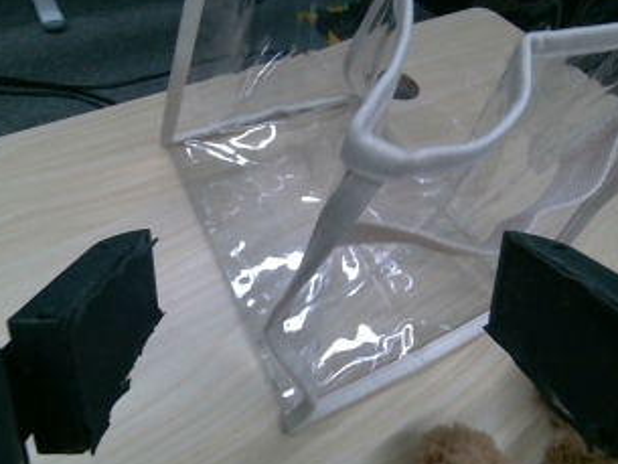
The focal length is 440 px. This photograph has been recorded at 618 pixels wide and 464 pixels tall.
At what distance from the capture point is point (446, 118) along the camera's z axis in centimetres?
45.3

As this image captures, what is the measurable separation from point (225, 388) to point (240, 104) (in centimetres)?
25.9

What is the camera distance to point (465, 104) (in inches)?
18.67

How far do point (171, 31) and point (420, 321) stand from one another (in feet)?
5.077

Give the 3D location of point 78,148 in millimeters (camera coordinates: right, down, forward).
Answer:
(-187, -67, 346)

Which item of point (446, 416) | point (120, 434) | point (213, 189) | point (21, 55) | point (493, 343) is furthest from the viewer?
point (21, 55)

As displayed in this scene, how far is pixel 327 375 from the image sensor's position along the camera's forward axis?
0.911 feet

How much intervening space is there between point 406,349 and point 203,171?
20.6 centimetres

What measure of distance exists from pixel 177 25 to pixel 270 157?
4.691 feet

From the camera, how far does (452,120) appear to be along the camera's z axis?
45.3cm

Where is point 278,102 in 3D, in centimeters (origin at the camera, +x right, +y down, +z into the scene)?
(-3.0, -12.4, 42.0)

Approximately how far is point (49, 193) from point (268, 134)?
0.184 meters

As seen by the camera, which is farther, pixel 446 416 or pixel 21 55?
pixel 21 55

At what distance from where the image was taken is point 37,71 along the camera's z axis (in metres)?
1.292

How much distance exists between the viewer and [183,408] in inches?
9.85

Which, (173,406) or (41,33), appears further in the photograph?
(41,33)

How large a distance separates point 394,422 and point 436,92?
1.139ft

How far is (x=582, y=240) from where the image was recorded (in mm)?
388

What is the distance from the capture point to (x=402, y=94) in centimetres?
46.4

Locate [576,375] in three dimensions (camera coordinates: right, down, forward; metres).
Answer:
(0.045, 0.024, 0.076)

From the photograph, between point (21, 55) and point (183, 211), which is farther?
point (21, 55)

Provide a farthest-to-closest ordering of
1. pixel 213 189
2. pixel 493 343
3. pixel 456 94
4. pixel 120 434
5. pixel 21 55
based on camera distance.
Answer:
1. pixel 21 55
2. pixel 456 94
3. pixel 213 189
4. pixel 493 343
5. pixel 120 434

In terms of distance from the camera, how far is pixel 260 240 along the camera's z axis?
32.7 centimetres
